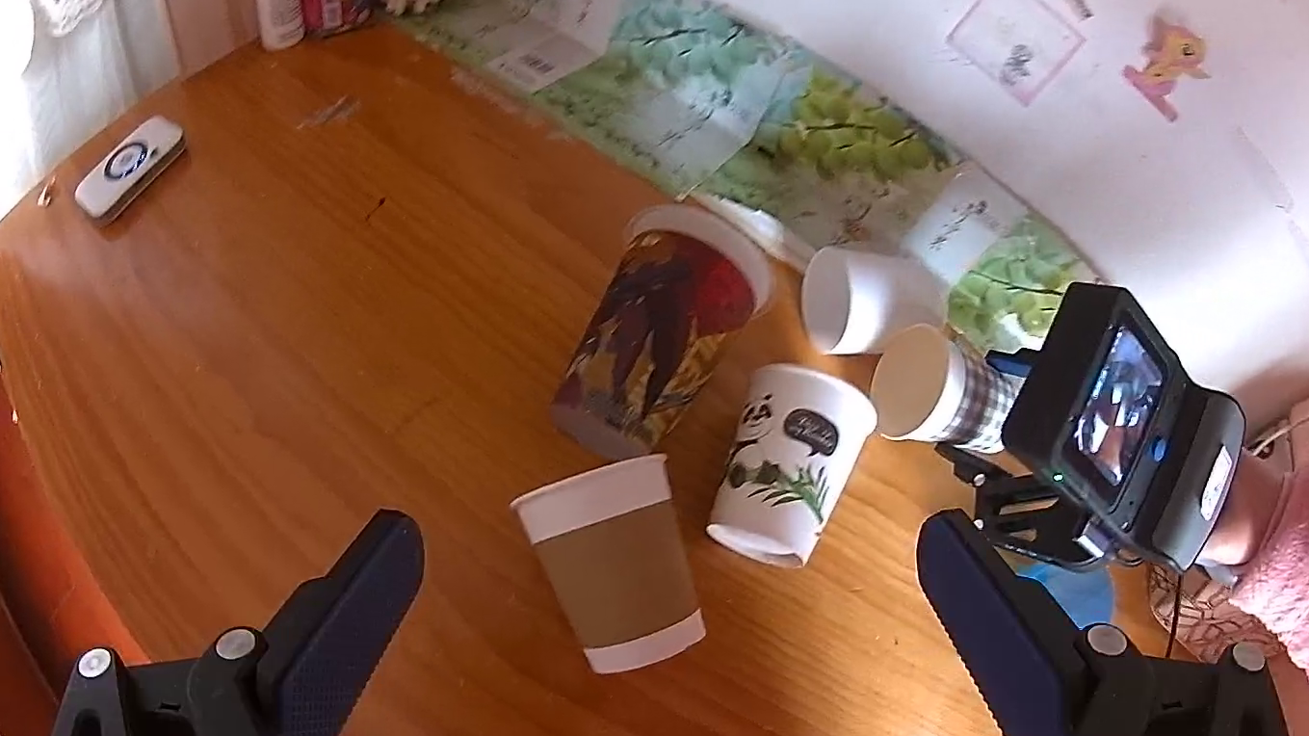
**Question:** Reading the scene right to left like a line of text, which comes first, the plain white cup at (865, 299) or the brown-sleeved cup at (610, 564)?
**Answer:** The plain white cup

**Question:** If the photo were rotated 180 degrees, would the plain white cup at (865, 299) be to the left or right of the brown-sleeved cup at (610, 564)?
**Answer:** Left

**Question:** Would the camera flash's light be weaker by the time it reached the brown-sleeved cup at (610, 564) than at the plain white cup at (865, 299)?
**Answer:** No

